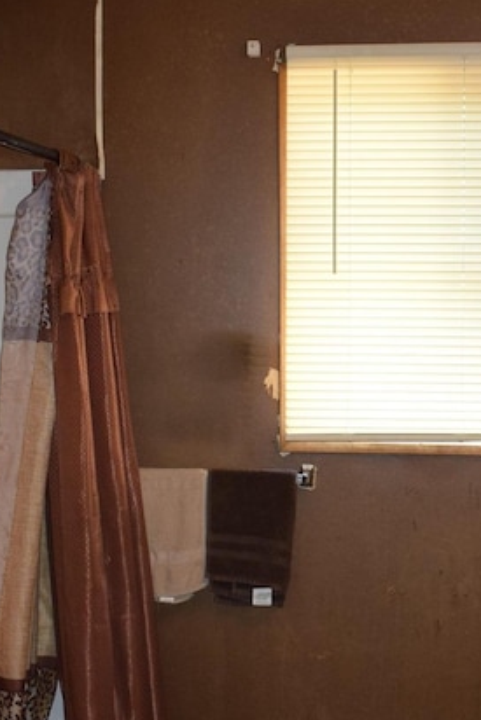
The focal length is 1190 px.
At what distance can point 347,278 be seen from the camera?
315cm

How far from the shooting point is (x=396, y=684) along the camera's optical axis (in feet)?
10.4

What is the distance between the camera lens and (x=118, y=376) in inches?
120

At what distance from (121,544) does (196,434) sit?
1.27 feet

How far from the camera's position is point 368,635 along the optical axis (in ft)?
10.4

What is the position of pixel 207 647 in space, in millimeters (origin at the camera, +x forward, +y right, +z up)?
(3241, -89, -782)

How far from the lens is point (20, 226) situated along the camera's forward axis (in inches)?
116

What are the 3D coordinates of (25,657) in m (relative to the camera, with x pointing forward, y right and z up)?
(2.88, -0.52, -0.72)

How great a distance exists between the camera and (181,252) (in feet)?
10.5

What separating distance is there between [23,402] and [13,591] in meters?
0.45

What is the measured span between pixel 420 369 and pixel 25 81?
1319 mm

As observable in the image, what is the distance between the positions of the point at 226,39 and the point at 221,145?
0.28 meters

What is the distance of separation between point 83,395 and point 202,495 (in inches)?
18.3

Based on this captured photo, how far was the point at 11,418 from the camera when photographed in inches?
116

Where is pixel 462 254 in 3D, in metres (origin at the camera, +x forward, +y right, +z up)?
(3.10, 0.58, 0.28)

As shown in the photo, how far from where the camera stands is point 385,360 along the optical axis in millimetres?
3137

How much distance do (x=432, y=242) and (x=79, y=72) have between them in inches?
41.3

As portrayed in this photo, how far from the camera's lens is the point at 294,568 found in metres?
3.20
